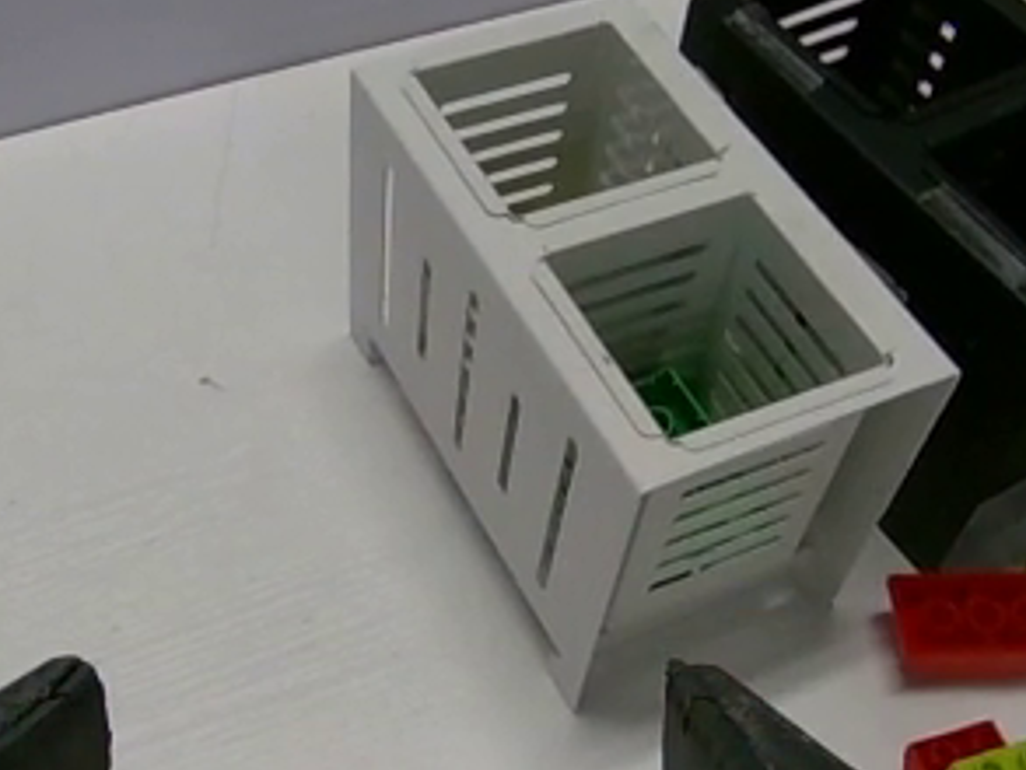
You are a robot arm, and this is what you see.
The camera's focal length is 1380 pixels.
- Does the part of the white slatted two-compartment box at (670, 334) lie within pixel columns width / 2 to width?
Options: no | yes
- yes
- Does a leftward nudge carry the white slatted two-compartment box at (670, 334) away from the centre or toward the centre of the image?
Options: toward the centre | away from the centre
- toward the centre
